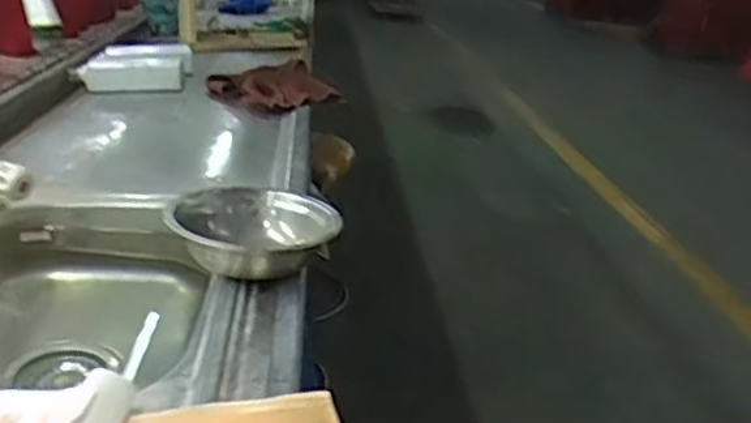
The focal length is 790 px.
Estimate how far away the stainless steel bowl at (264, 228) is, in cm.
78.0
